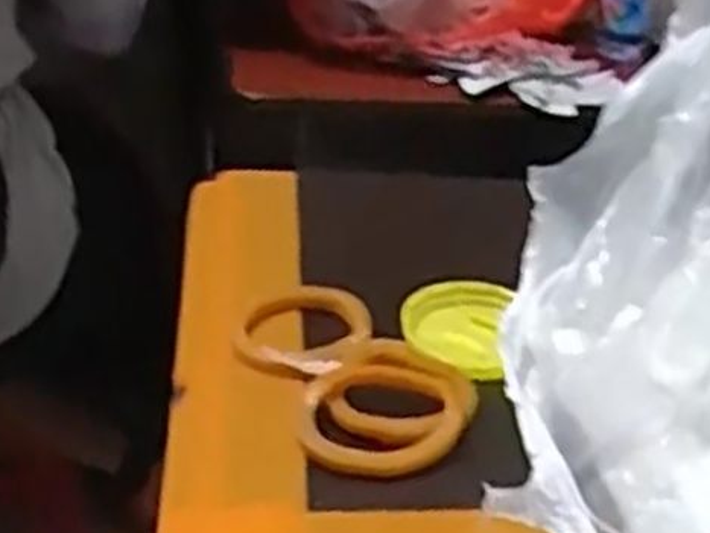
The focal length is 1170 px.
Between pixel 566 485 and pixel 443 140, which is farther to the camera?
pixel 443 140

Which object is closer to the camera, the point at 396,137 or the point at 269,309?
the point at 269,309

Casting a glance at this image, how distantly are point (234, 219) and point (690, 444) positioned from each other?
0.31m

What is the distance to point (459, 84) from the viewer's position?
1.32 metres

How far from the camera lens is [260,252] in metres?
0.57

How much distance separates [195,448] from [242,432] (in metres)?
0.02

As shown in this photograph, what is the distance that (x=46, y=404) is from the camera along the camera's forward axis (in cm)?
105.4

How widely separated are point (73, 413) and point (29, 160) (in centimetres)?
25.9

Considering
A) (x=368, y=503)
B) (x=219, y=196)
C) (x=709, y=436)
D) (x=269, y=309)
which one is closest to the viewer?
(x=709, y=436)

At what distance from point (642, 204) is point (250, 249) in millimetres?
198

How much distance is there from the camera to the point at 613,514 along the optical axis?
0.38 m

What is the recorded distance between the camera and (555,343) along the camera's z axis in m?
0.43

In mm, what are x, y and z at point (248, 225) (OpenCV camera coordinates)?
(-51, -19, 584)

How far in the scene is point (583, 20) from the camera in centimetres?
144.2

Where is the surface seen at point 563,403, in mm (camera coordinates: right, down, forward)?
(74, 48, 409)

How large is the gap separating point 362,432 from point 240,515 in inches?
2.50

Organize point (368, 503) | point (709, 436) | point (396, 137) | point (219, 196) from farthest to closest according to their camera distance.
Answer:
point (396, 137)
point (219, 196)
point (368, 503)
point (709, 436)

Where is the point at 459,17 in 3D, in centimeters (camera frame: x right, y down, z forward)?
(12.2, -28.4, 136.6)

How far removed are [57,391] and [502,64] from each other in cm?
61.6

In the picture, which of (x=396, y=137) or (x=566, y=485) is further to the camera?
(x=396, y=137)

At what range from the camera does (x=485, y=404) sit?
493mm

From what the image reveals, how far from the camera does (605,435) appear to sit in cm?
38.9

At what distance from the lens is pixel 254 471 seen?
442 millimetres
